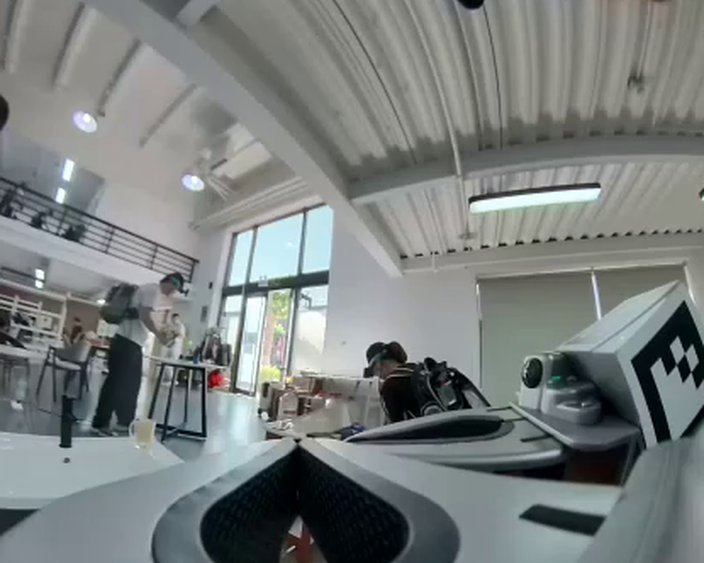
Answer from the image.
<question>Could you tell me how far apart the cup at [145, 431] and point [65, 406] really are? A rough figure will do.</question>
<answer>~0.3 m</answer>
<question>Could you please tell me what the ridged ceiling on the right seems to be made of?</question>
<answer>Corrugated metal</answer>
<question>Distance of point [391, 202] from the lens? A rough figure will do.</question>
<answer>~2.9 m</answer>
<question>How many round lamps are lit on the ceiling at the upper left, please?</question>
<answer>Two round lamps</answer>
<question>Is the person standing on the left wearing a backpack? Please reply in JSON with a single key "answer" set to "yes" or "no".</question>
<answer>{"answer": "yes"}</answer>
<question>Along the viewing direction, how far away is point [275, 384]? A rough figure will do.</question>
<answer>~3.8 m</answer>
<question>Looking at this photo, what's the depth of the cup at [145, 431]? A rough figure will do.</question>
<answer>~0.6 m</answer>
